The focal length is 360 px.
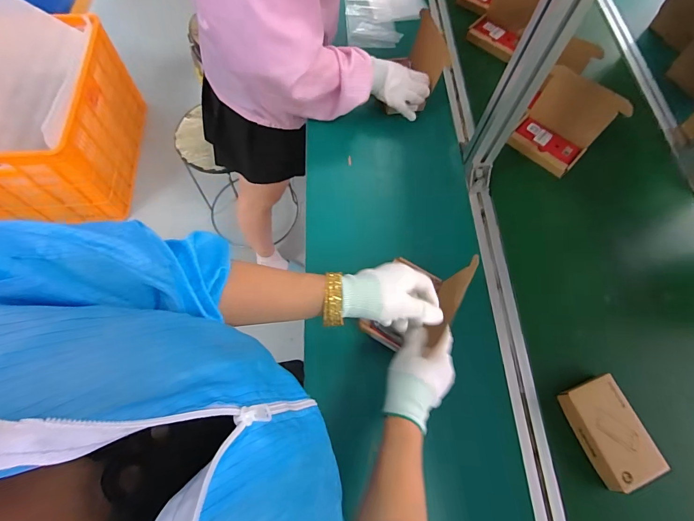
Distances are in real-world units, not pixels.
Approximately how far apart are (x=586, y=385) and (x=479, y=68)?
77.9 centimetres

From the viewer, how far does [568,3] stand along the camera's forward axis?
437mm

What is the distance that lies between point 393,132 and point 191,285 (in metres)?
0.56

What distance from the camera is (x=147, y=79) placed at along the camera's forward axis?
204.4 cm

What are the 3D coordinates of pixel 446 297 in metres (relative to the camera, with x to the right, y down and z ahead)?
(0.146, 0.054, 0.532)

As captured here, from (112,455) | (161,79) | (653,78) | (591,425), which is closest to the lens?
(112,455)

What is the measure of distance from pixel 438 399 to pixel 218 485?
0.34 meters

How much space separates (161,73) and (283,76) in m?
1.91

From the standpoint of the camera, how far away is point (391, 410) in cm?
41.8

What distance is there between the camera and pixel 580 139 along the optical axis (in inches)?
28.88

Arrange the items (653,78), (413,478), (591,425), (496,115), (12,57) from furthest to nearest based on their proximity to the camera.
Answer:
(12,57) → (653,78) → (496,115) → (591,425) → (413,478)

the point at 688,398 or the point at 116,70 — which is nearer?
the point at 688,398

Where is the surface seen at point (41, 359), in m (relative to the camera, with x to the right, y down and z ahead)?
(-0.143, 0.046, 0.170)

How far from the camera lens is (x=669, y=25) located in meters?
0.94

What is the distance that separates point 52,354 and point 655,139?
1.17 metres

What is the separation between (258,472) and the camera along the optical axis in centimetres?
19.7

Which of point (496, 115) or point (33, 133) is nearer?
point (496, 115)

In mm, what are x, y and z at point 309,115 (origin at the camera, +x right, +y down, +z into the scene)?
(-72, -277, 694)

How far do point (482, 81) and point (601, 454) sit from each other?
85.5 centimetres

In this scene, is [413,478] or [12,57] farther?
[12,57]

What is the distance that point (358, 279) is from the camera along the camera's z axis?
405mm

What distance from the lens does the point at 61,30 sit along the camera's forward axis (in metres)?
1.40

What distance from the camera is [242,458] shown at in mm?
197
